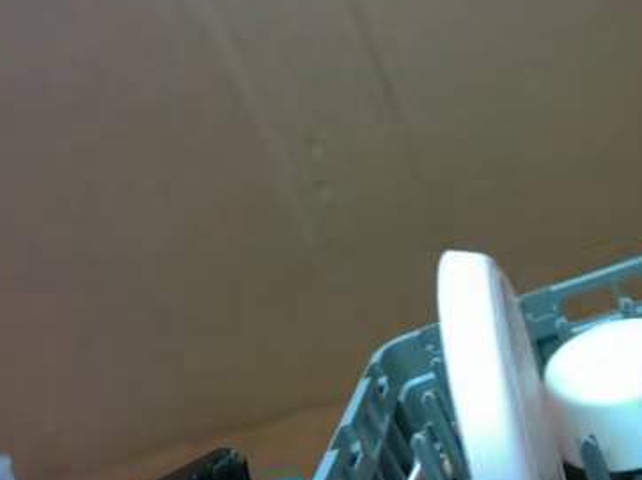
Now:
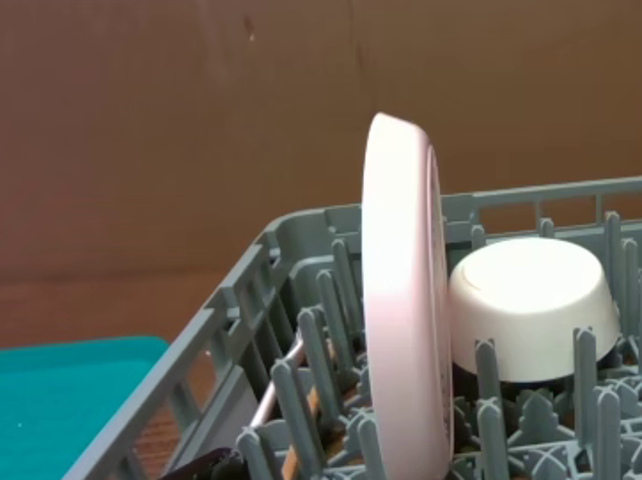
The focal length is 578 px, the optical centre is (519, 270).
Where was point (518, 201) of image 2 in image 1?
[595, 286]
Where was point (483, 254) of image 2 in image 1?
[570, 348]
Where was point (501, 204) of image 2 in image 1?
[579, 292]
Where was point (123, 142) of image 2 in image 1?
[242, 306]
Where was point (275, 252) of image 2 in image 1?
[383, 380]
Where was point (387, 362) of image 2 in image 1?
[493, 478]
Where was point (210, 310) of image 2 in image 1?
[335, 451]
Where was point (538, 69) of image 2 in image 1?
[587, 158]
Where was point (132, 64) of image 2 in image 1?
[240, 239]
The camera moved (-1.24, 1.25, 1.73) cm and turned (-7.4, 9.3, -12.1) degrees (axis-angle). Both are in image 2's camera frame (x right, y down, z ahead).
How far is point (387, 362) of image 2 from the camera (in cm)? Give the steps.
Match in image 1: (493, 478)
Lens distortion: small
With the camera's turn undone = (493, 478) rotated by (7.4, -9.3, 12.1) degrees = (365, 382)
Disparity in x = 365 - 387 = -22 px
Pixels from centre = 365 - 519 = -154 px
Depth = (focal length · move right - pixels from centre · move ahead) / disparity = (578 · (-1.24) - (-154) · 1.73) / (-22) = (-716.72 - (-266.42)) / (-22) = -450.3 / (-22) = 20.5 cm
